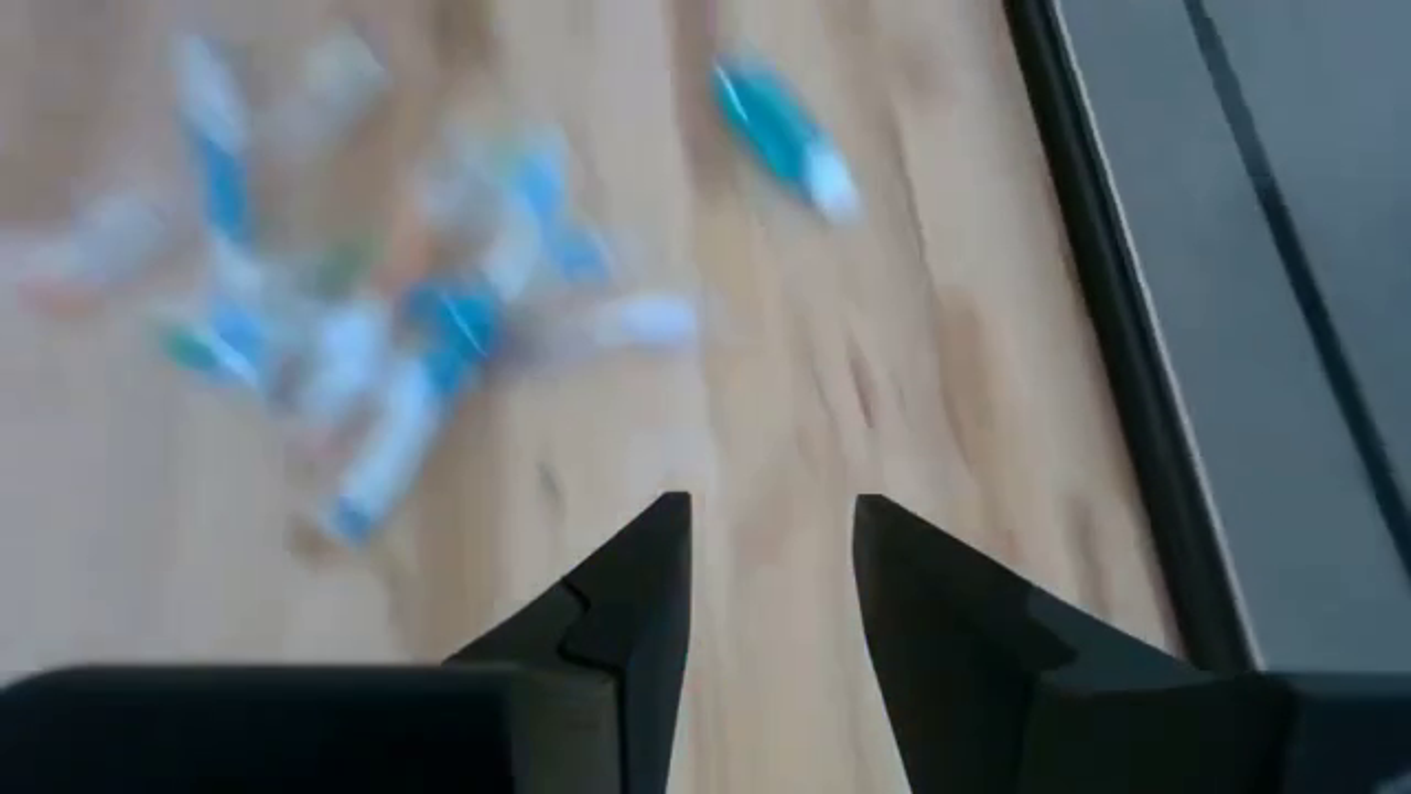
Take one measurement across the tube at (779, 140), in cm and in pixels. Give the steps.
Actual size ≈ 3.4 cm
Edge pixels: (759, 157), (811, 116)
Size in the image = √((811 - 759)² + (157 - 116)²) = 66 px
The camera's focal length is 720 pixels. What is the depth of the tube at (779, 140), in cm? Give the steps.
Depth = focal length · actual size / size in the image = 720 · 3.4 / 66 = 37.1 cm
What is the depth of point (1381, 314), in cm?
168.4
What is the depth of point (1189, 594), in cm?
35.0
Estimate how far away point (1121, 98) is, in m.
1.73
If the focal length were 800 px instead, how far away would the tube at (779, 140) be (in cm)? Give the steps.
Depth = focal length · actual size / size in the image = 800 · 3.4 / 66 = 41.2 cm
